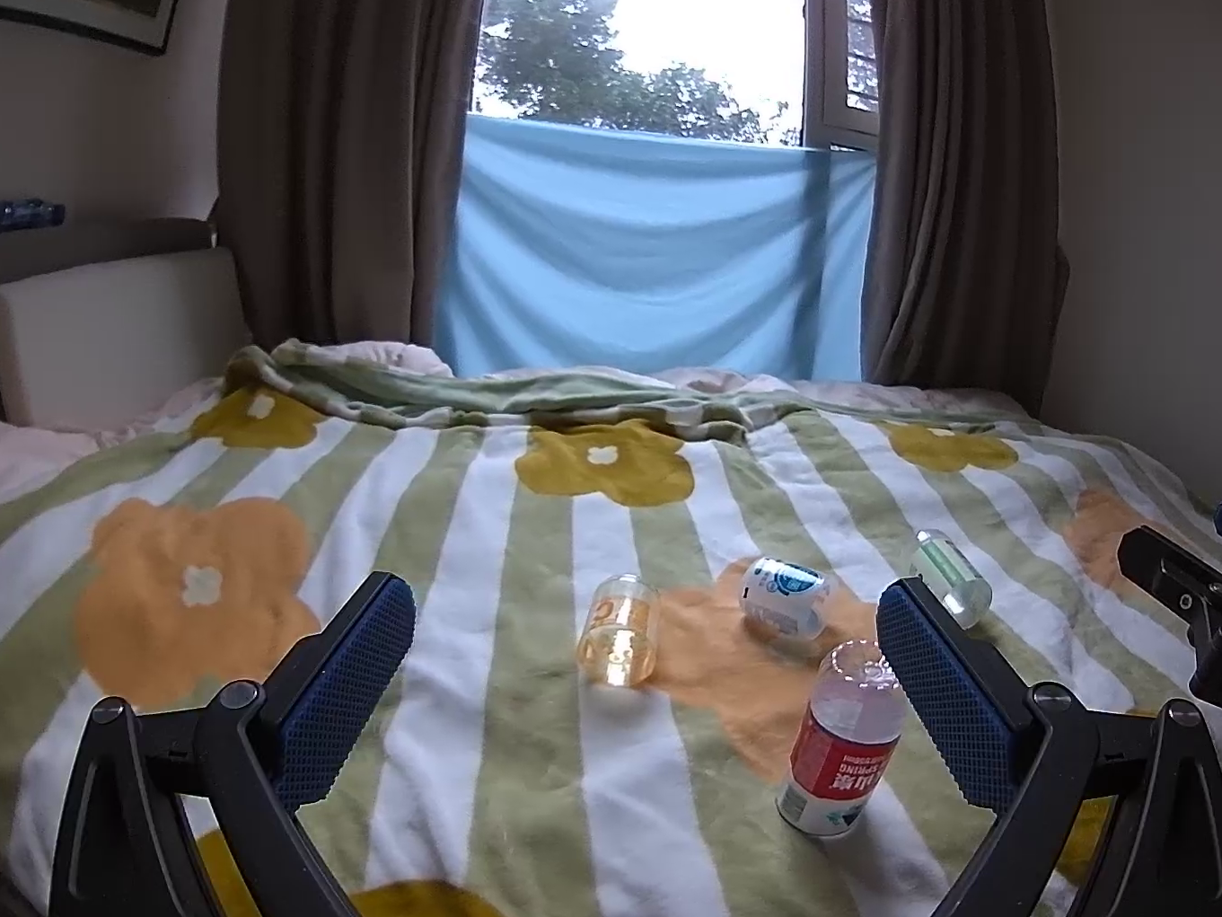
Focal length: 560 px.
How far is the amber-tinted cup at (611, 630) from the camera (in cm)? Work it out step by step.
True size: about 5.7 cm
Opposite edges: (581, 629), (657, 632)
Apparent size = sqrt((657 - 581)^2 + (632 - 629)^2) = 76 px
Distance from the camera = focal length * true size / apparent size = 560 * 5.7 / 76 = 42.0 cm
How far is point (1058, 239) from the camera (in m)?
1.144
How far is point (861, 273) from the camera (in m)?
1.334
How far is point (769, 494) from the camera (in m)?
0.712
